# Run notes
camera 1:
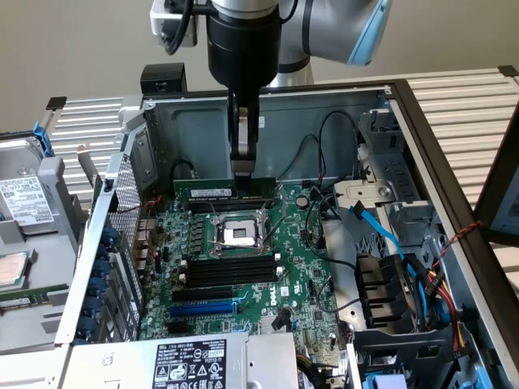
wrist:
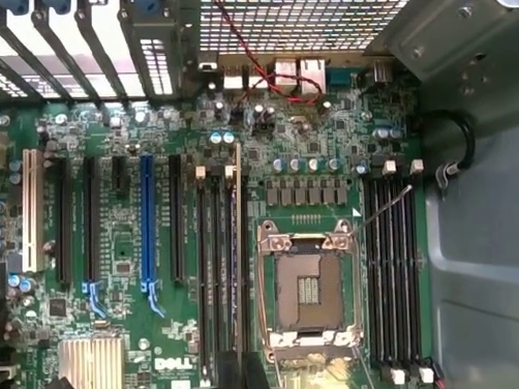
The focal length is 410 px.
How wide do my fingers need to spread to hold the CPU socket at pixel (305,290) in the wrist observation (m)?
Approx. 0.076m.
